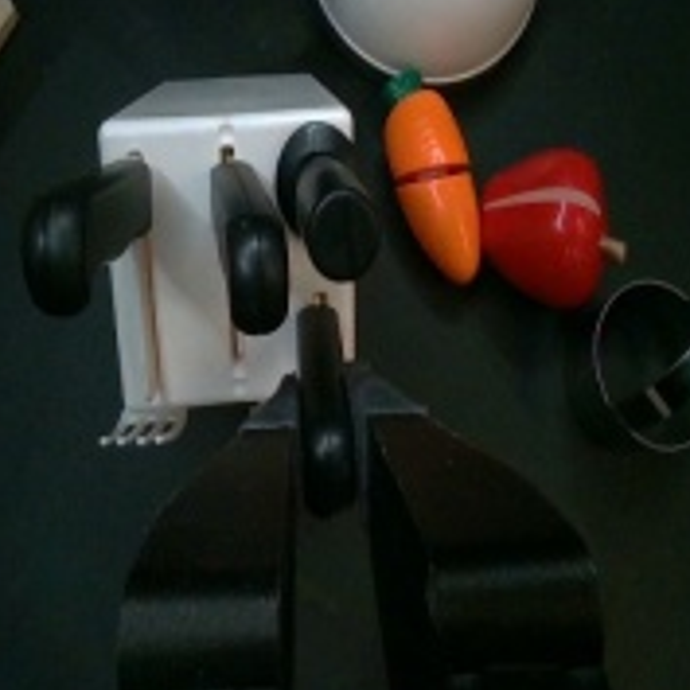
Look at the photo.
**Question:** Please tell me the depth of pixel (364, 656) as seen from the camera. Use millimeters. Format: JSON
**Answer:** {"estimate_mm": 272}

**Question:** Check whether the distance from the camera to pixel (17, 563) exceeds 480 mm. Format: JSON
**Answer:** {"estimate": false}

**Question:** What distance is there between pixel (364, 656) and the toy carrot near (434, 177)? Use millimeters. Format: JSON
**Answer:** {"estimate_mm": 160}

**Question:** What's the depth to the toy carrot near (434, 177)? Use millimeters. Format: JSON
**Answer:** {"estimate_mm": 269}

